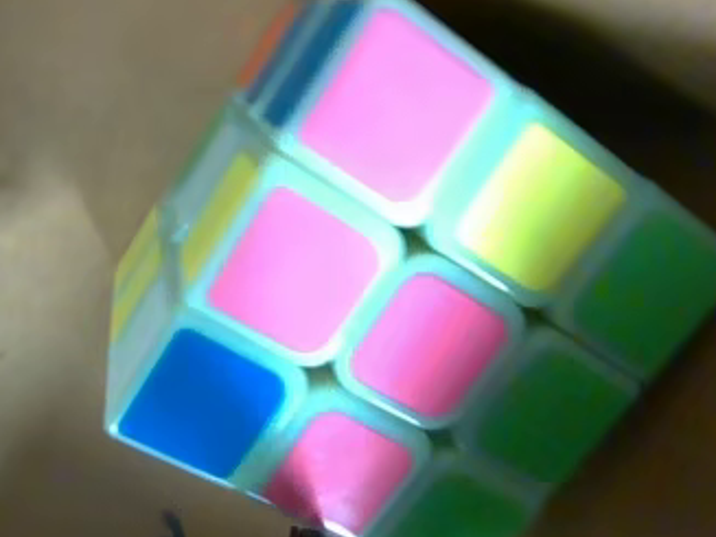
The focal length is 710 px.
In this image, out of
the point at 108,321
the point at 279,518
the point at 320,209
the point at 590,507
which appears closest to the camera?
the point at 320,209

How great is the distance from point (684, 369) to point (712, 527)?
0.065ft

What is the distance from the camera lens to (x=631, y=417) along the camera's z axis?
9.9cm

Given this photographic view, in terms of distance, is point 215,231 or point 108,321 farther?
point 108,321

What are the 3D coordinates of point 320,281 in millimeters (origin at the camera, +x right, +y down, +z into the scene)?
(-4, 2, 81)

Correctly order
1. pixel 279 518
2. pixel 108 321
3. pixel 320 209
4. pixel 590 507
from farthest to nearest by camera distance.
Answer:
pixel 279 518
pixel 108 321
pixel 590 507
pixel 320 209

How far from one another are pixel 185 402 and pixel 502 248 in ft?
0.134

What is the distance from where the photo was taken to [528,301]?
8.9 cm

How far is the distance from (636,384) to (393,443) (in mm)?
31

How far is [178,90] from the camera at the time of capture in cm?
12.1

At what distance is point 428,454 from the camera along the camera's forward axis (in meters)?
0.092

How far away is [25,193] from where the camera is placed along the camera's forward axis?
0.119 m

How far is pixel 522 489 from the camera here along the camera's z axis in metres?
0.098

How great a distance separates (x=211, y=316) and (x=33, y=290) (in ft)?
0.205

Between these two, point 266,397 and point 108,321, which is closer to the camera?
point 266,397

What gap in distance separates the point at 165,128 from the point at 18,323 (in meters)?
0.046

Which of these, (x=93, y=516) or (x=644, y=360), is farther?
(x=93, y=516)

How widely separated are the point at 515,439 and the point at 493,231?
0.028 meters

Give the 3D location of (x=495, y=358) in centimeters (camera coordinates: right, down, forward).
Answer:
(1.6, 1.1, 9.0)

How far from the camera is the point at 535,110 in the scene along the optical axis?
0.082 metres

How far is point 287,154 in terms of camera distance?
3.00 inches

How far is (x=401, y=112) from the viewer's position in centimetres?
7.8

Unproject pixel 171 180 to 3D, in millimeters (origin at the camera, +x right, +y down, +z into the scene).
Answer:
(-33, -16, 123)
